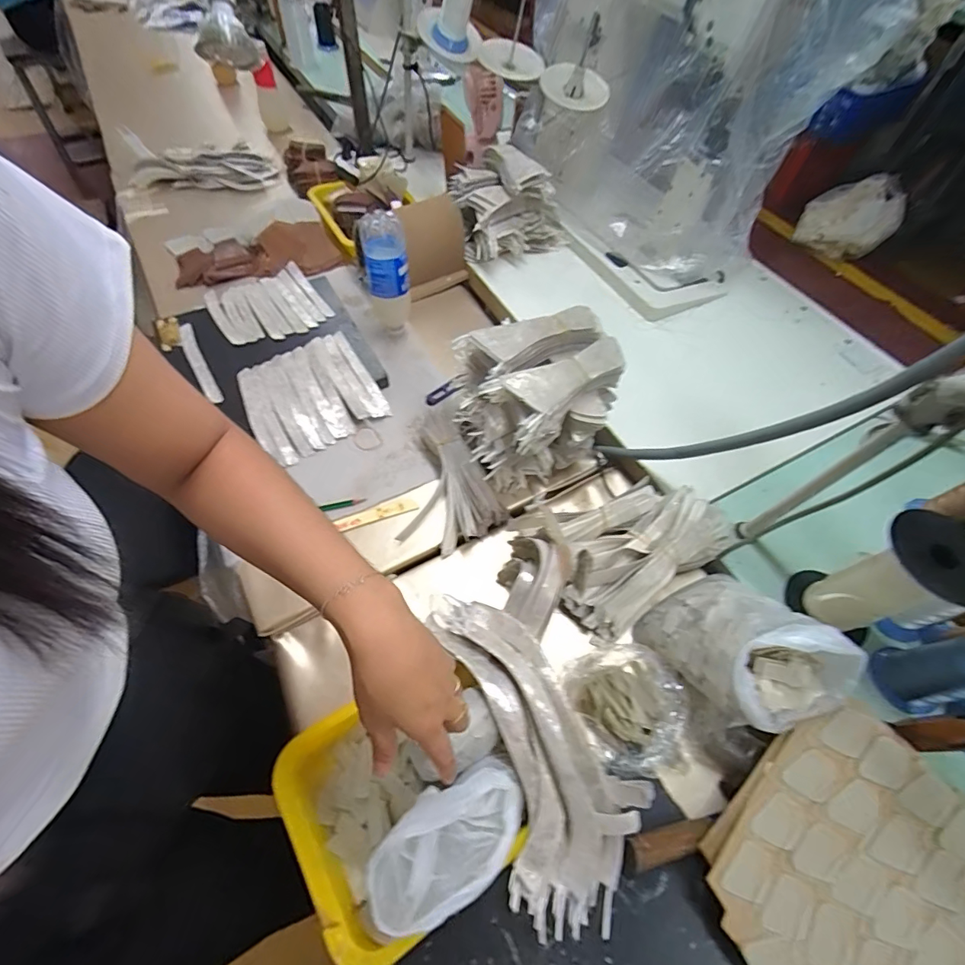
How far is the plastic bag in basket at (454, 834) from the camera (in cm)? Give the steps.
Edge pixels: (513, 772), (376, 930)
Real span ≈ 16.9 cm
Span in the image = √((513 − 376)² + (930 − 772)²) = 209 px
Focal length ≈ 460 px
Distance = focal length × real span ÷ span in the image = 460 × 16.9 ÷ 209 = 37.2 cm
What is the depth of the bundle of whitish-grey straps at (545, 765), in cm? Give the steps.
Edge pixels: (510, 615), (605, 939)
Real span ≈ 33.3 cm
Span in the image = √((605 − 510)² + (939 − 615)²) = 338 px
Distance = focal length × real span ÷ span in the image = 460 × 33.3 ÷ 338 = 45.3 cm
